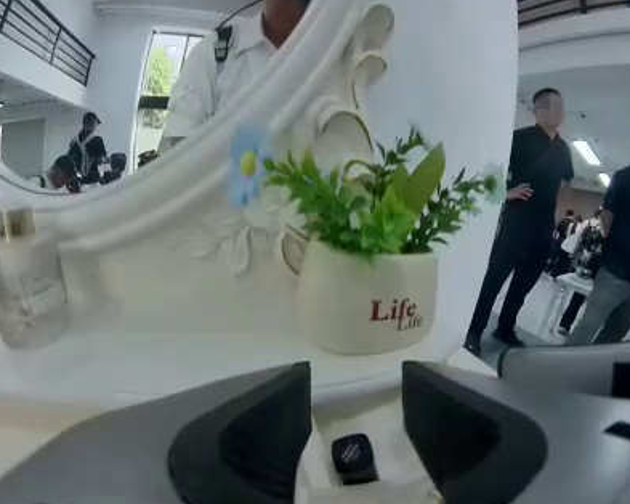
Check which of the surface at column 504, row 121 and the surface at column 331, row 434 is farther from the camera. The surface at column 504, row 121.
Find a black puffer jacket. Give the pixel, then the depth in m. I don't see a black puffer jacket.
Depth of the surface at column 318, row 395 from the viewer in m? 0.145 metres.
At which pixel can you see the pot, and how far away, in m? column 366, row 304, 0.162 metres
